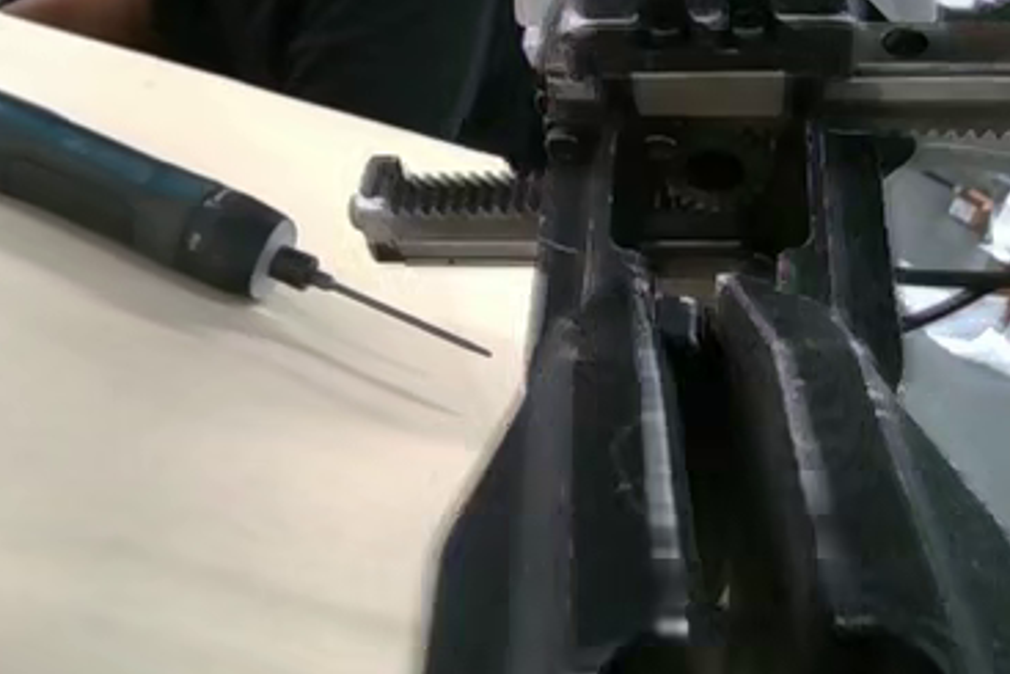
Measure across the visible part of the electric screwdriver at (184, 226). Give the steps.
True size ≈ 3.9 cm
Edge pixels: (167, 267), (205, 178)
Size in pixels = √((205 − 167)² + (267 − 178)²) = 97 px
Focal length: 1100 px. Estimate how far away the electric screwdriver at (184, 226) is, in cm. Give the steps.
Distance from the camera = focal length × true size / size in pixels = 1100 × 3.9 / 97 = 44.2 cm
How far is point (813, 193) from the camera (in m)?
0.139
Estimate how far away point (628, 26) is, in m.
0.132
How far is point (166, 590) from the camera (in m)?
0.300
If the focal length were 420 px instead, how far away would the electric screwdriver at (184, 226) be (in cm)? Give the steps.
Distance from the camera = focal length × true size / size in pixels = 420 × 3.9 / 97 = 16.9 cm
